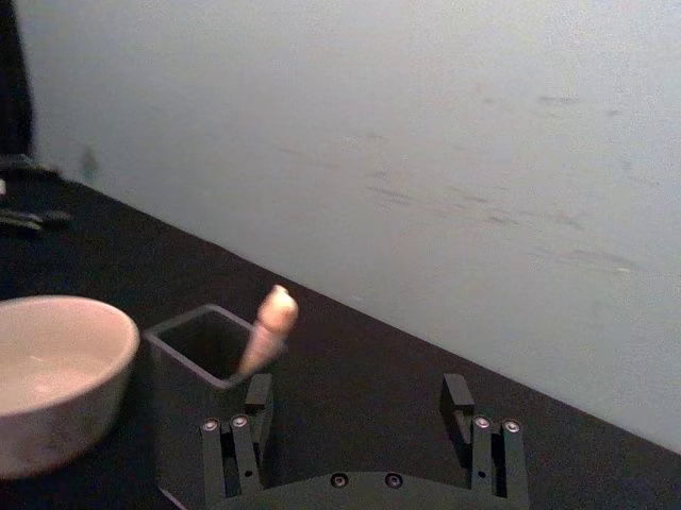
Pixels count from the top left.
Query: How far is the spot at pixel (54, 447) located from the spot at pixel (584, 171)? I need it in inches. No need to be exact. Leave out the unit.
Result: 18
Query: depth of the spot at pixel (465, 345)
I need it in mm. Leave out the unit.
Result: 487
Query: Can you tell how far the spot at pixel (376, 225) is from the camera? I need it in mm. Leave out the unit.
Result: 509
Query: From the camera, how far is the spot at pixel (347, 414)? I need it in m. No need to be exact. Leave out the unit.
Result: 0.38
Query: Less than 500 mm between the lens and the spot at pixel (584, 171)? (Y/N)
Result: Y
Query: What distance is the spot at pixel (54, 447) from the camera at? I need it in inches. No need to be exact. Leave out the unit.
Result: 11
